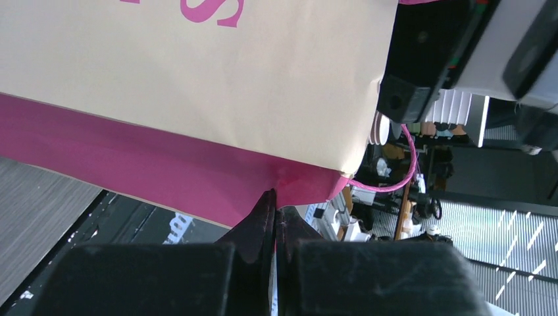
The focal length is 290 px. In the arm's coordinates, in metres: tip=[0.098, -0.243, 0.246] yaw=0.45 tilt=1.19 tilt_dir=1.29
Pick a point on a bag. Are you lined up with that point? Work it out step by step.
Bag: pixel (194, 103)
Where the gripper would land, going straight down: (64, 164)
Error right in the picture ≈ -0.053 m, ignoring height (the point only appears right of the landing spot because of the viewpoint)
Error up in the picture ≈ 0.042 m
Picture right, in the arm's axes = (cos(yaw), sin(yaw)) = (cos(0.45), sin(0.45)) = (0.900, 0.435)
Picture up, in the arm's axes = (-sin(yaw), cos(yaw)) = (-0.435, 0.900)
Move = error right × picture right + error up × picture up = -0.053 × (0.900, 0.435) + 0.042 × (-0.435, 0.900) = (-0.066, 0.015) m
New position = tip + move = (0.098, -0.243) + (-0.066, 0.015) = (0.032, -0.228) m
Length of the move = √((-0.066)² + 0.015²) = 0.068 m
Lined up (within 0.02 m)? 0.068 ≥ 0.02, so no
